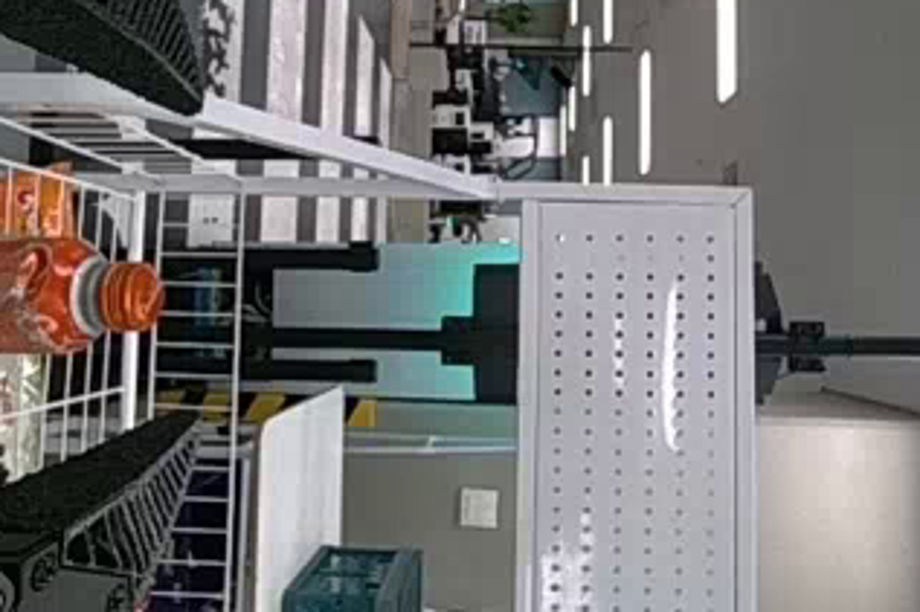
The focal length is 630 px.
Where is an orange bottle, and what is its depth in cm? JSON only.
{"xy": [21, 297], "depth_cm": 31.3}
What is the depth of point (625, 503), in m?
0.510
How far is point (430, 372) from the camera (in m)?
2.220
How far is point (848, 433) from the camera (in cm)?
201.8
